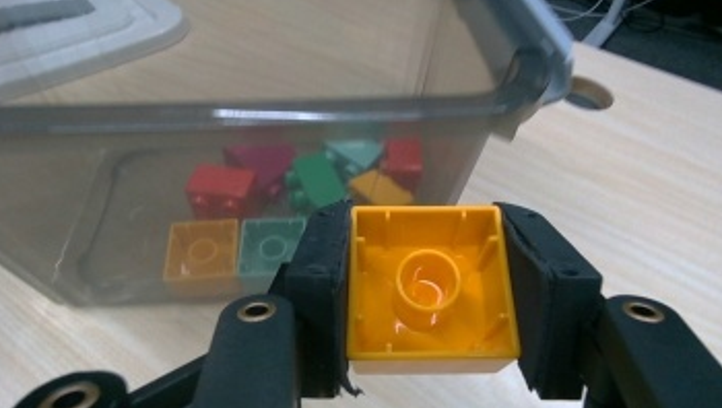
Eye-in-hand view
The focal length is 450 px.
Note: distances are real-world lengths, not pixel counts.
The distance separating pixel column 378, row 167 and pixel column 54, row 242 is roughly five inches.
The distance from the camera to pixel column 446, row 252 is four inches.
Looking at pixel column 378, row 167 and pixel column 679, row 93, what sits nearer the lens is pixel column 378, row 167.
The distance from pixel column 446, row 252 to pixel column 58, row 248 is six inches.
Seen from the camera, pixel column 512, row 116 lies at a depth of five inches.
